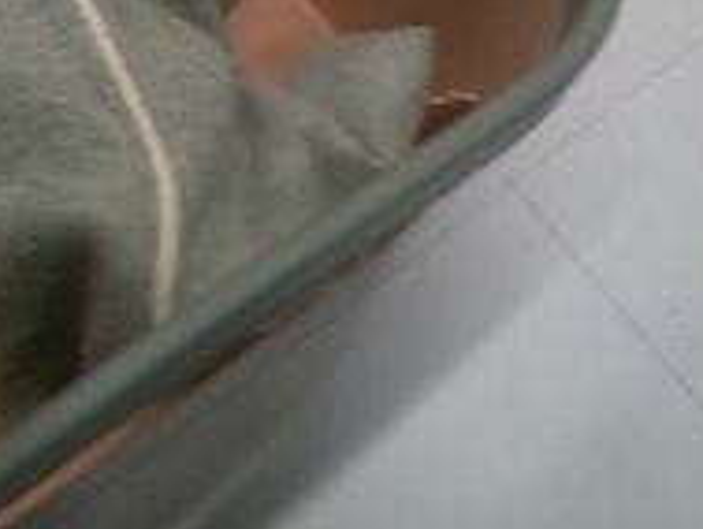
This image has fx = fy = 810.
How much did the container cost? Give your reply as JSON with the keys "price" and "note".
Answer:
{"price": null, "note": "The photo doesn't show what the container cost, so I can't tell."}
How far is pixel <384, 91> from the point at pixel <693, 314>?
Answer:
A straight line from pixel <384, 91> to the point at pixel <693, 314> would be 11.7 cm long.
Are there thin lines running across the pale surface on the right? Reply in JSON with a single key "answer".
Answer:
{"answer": "yes"}
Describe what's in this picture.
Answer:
A greyish-green piece of fabric with a pale stripe or cord lies in a brownish-orange container with a grey-green rim. The container is on a pale, tiled-looking surface, and it casts a shadow there. The picture is somewhat blurry.
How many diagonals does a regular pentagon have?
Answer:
A regular pentagon has five diagonals.
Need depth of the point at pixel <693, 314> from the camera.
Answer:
Seen from the camera, the point at pixel <693, 314> lies at a depth of 20.5 cm.
